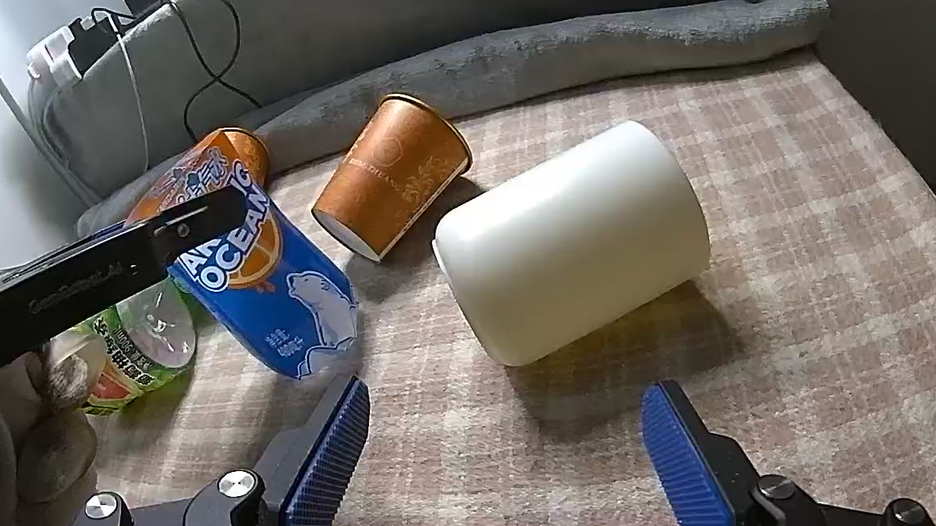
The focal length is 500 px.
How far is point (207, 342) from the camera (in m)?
0.300
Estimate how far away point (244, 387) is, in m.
0.260
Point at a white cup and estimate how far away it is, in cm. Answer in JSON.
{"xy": [589, 234], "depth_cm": 17.2}
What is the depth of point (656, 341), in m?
0.200
